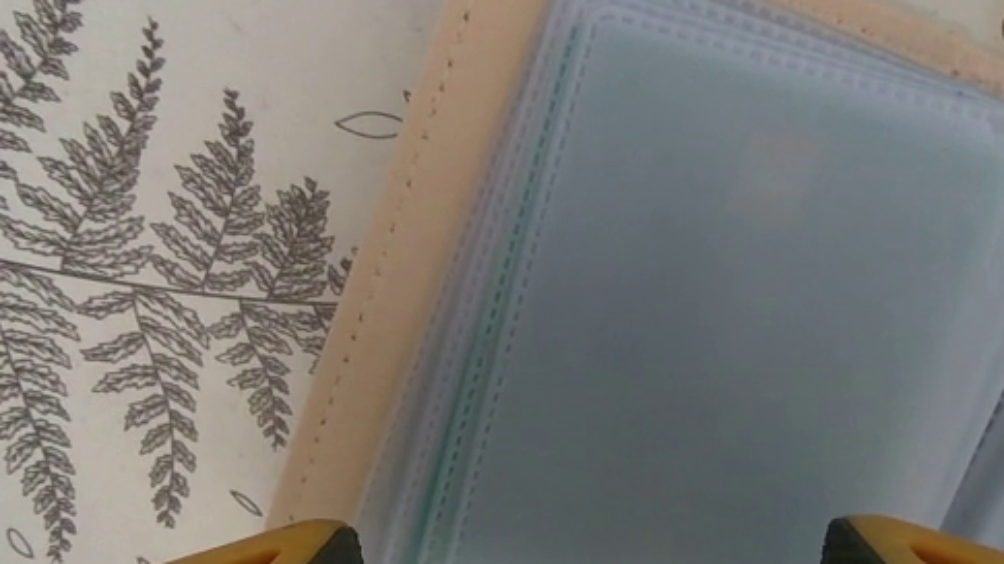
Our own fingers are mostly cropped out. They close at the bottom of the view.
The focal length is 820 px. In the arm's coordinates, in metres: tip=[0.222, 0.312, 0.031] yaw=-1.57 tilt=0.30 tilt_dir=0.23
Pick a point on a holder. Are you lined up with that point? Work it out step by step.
Holder: pixel (753, 350)
Going straight down, the gripper lands at: (600, 510)
Offset right in the picture ~ 0.019 m
Offset up in the picture ~ 0.022 m
Picture right, in the arm's axes = (cos(yaw), sin(yaw)) = (cos(-1.57), sin(-1.57)) = (0.001, -1.000)
Picture up, in the arm's axes = (-sin(yaw), cos(yaw)) = (1.000, 0.001)
Move = offset right * picture right + offset up * picture up = 0.019 * (0.001, -1.000) + 0.022 * (1.000, 0.001) = (0.022, -0.019) m
Goal = tip + move = (0.222, 0.312) + (0.022, -0.019) = (0.244, 0.293) m
Length of the move = sqrt(0.022**2 + (-0.019)**2) = 0.029 m
Lined up (within 0.02 m)? 0.029 >= 0.02, so no
